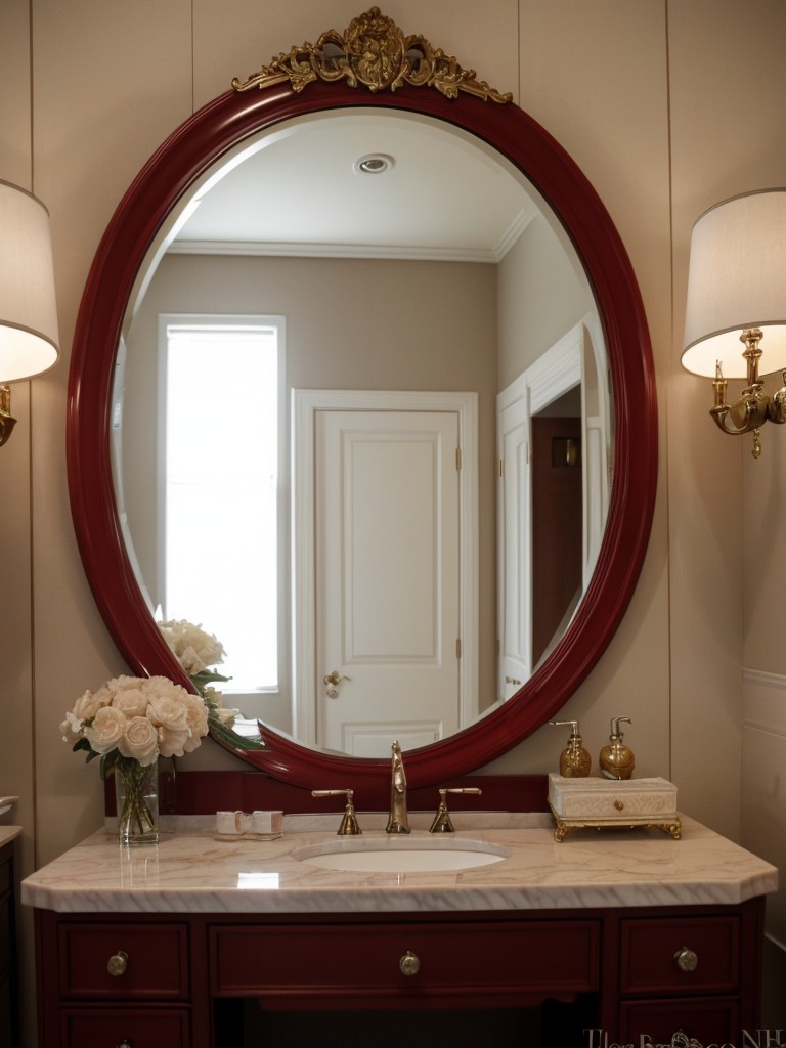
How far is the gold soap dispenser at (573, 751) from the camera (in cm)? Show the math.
Edge pixels: (568, 720), (577, 778)
Physical size ≈ 12.0 cm
Size in pixels = sqrt((577 - 568)^2 + (778 - 720)^2) = 59 px
Focal length ≈ 910 px
Depth = focal length * physical size / size in pixels = 910 * 12.0 / 59 = 185.1 cm
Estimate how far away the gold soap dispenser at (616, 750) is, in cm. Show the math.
Edge pixels: (617, 717), (617, 780)
Physical size ≈ 13.0 cm
Size in pixels = 780 - 717 = 63 px
Depth = focal length * physical size / size in pixels = 910 * 13.0 / 63 = 187.8 cm
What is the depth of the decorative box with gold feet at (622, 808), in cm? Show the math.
Edge pixels: (550, 808), (678, 806)
Physical size ≈ 25.1 cm
Size in pixels = sqrt((678 - 550)^2 + (808 - 806)^2) = 128 px
Depth = focal length * physical size / size in pixels = 910 * 25.1 / 128 = 178.4 cm
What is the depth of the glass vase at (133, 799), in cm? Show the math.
Edge pixels: (133, 761), (136, 846)
Physical size ≈ 16.2 cm
Size in pixels = sqrt((136 - 133)^2 + (846 - 761)^2) = 85 px
Depth = focal length * physical size / size in pixels = 910 * 16.2 / 85 = 173.4 cm
